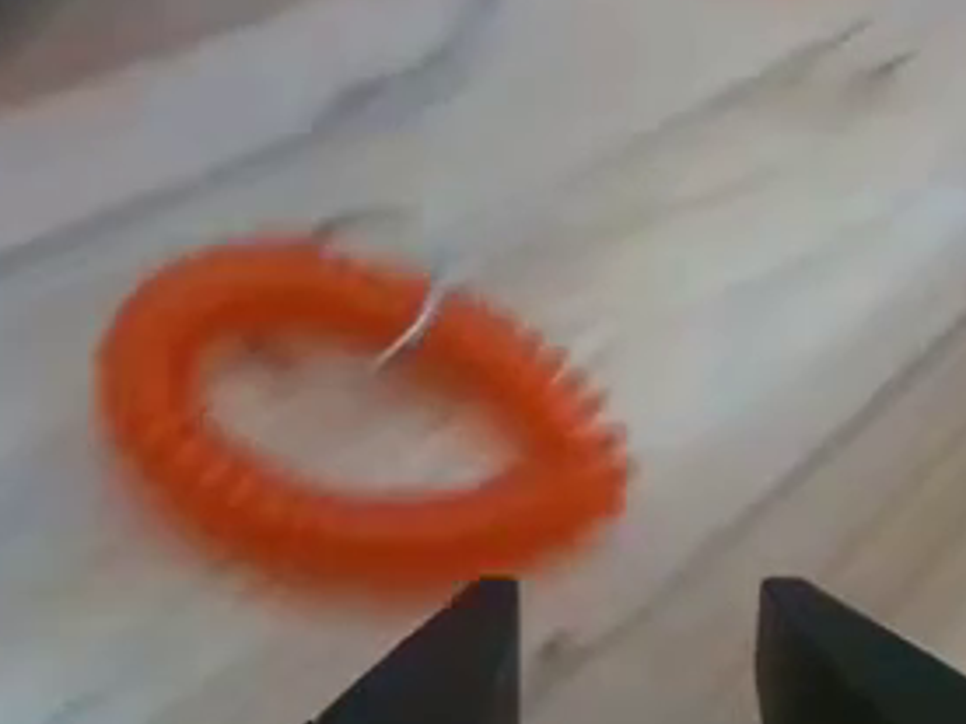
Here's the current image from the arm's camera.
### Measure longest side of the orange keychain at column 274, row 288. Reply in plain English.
I'd put the orange keychain at column 274, row 288 at 6.2 cm.

